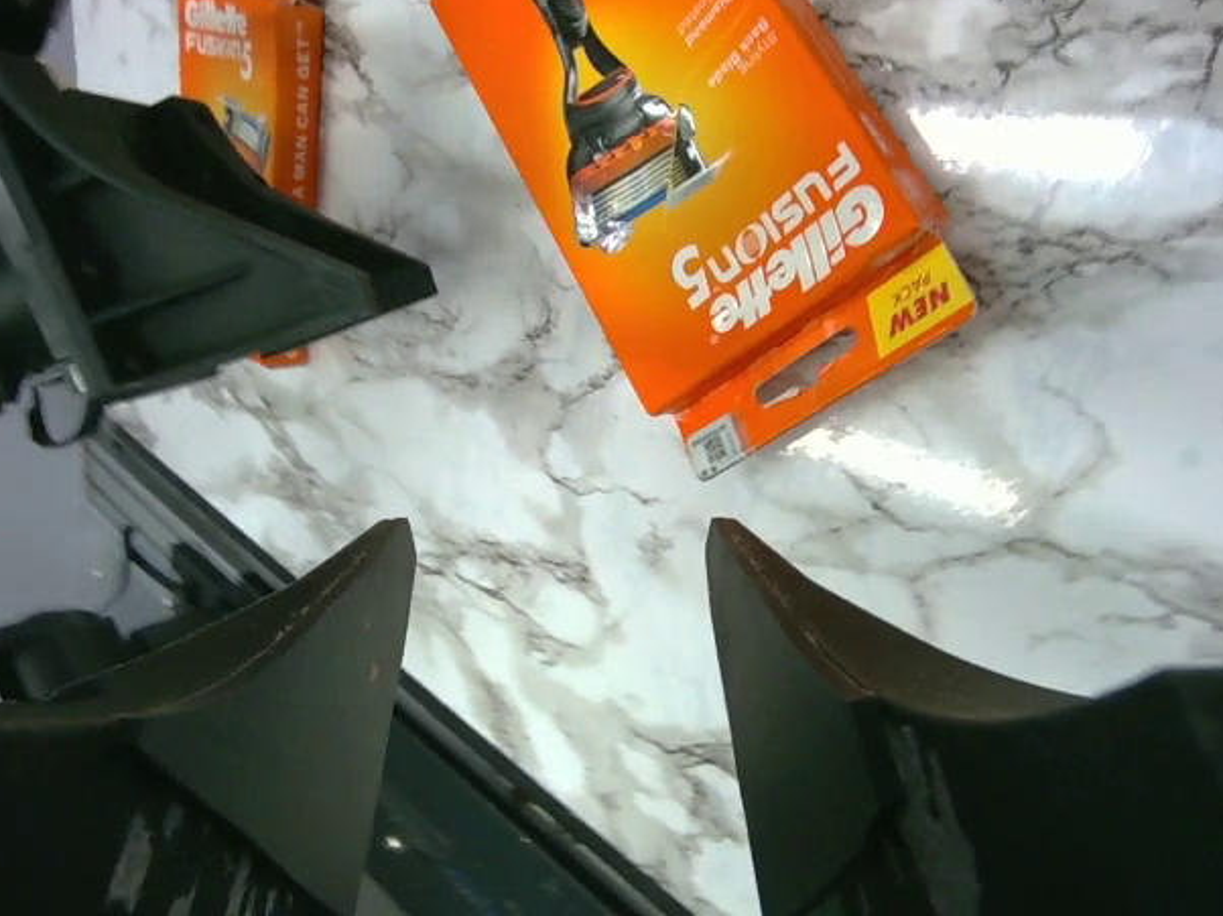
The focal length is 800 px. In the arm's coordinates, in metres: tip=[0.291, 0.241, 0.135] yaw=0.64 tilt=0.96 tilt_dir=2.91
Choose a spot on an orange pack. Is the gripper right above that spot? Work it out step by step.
Orange pack: at (744, 220)
Going straight down, the gripper lands at: (847, 436)
Offset right in the image ≈ -0.021 m
Offset up in the image ≈ 0.063 m
Image right, in the arm's axes = (cos(yaw), sin(yaw)) = (cos(0.64), sin(0.64)) = (0.802, 0.597)
Image up, in the arm's axes = (-sin(yaw), cos(yaw)) = (-0.597, 0.802)
Move = offset right × image right + offset up × image up = -0.021 × (0.802, 0.597) + 0.063 × (-0.597, 0.802) = (-0.054, 0.038) m
New position = tip + move = (0.291, 0.241) + (-0.054, 0.038) = (0.237, 0.279) m
Length of the move = √((-0.054)² + 0.038²) = 0.066 m
Lined up (within 0.02 m)? 0.066 ≥ 0.02, so no
